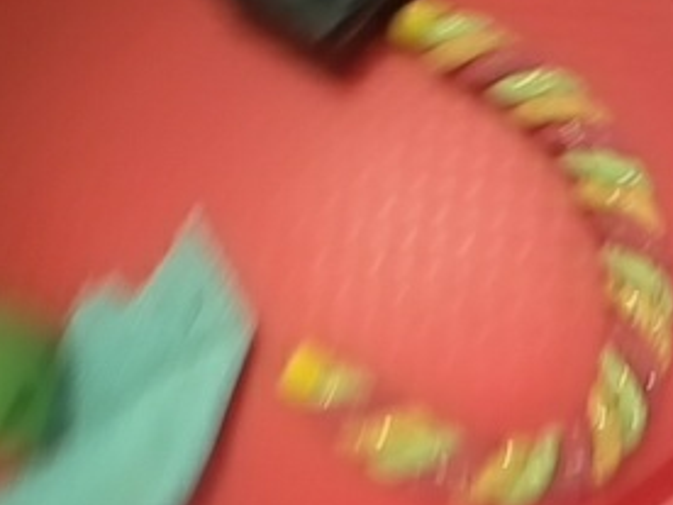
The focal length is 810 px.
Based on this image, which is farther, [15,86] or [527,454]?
[15,86]

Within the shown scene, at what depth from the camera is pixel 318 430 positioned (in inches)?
9.31

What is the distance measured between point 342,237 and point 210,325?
4.7cm

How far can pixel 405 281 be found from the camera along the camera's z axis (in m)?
0.240

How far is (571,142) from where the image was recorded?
0.236m

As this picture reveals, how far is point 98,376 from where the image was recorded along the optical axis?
0.824 feet

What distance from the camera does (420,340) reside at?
0.770 ft

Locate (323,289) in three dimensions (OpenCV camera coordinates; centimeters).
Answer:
(-0.4, 1.1, 24.5)

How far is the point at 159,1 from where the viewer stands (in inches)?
10.93

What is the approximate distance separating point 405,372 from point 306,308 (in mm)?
36

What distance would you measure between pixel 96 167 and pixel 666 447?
0.195 m

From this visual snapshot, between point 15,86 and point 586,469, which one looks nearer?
point 586,469

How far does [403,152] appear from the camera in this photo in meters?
0.248

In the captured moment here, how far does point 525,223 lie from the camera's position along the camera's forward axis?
0.774ft

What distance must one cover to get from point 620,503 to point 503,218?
0.089 metres

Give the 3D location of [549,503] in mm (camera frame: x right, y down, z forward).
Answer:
(58, 70, 214)

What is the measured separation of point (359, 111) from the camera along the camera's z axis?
10.02 inches

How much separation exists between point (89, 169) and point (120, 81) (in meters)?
0.030

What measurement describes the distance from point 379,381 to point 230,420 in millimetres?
46

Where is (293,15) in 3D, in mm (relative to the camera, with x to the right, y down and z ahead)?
(-13, -72, 253)
